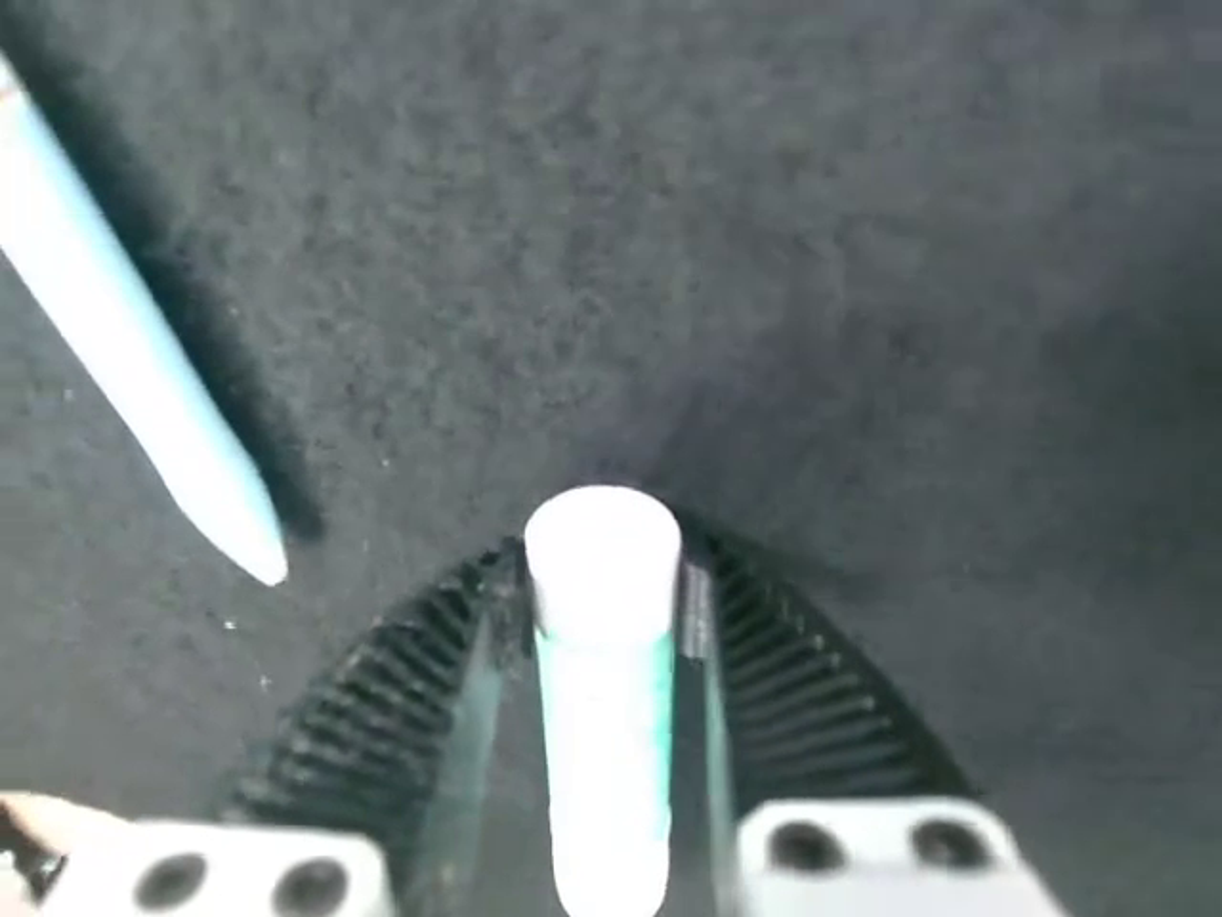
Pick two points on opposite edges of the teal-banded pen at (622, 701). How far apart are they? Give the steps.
Actual span: about 2.1 cm
Endpoints: (541, 701), (673, 701)
Apparent span = 673 - 541 = 132 px
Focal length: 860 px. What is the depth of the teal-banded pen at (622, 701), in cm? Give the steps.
Depth = focal length * actual span / apparent span = 860 * 2.1 / 132 = 13.7 cm
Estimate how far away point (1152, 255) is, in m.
0.094
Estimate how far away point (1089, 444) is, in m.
0.109
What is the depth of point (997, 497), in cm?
11.6
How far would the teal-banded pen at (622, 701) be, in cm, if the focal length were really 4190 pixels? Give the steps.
Depth = focal length * actual span / apparent span = 4190 * 2.1 / 132 = 66.7 cm
